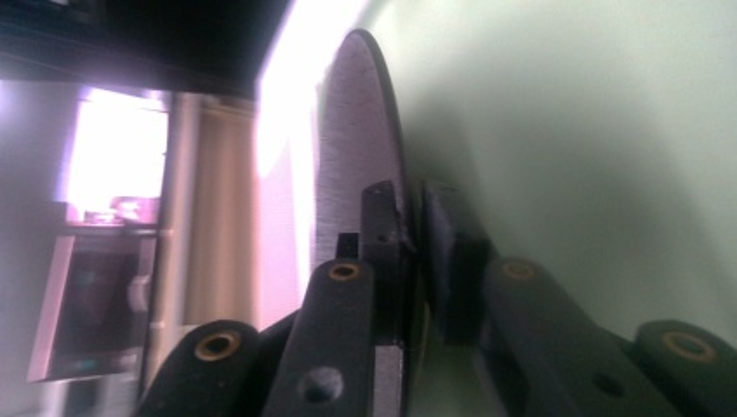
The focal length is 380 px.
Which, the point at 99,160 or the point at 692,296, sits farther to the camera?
the point at 99,160

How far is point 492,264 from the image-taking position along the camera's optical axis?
0.258ft

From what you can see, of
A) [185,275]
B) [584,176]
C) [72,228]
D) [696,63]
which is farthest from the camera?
[72,228]

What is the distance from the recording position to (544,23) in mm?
149

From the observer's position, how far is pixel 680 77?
0.352 feet

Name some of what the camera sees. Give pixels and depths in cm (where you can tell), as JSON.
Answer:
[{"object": "plate", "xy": [348, 157]}, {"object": "tray", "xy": [591, 131], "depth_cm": 12.8}]

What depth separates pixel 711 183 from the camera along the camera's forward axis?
0.099m

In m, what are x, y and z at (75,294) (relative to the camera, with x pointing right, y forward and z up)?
(-1.043, 1.336, -0.311)

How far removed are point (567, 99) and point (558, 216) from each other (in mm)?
43

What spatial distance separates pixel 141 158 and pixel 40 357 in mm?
777

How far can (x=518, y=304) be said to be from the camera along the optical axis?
66 millimetres

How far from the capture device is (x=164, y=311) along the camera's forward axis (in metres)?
1.216

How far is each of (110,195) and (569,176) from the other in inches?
66.63

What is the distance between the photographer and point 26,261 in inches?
52.94

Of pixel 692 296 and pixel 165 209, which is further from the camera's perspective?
pixel 165 209

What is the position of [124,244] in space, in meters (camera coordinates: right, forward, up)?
(-0.925, 1.425, -0.139)

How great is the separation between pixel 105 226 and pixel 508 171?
5.372 ft

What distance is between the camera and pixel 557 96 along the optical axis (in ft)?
0.462
